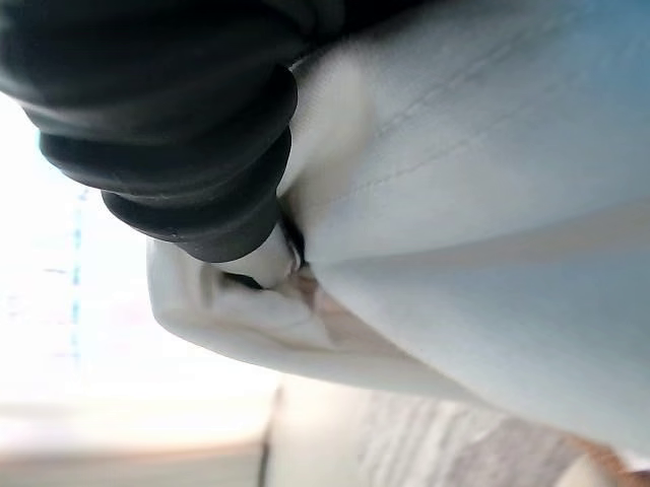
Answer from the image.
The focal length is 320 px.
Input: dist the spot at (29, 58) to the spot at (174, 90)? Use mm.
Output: 17 mm
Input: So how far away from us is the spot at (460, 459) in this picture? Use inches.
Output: 29.6 in
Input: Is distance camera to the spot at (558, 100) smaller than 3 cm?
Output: no
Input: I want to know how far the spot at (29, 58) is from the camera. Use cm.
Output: 3.9 cm
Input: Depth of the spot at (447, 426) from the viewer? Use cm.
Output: 79.9 cm
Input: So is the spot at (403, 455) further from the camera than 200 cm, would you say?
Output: no
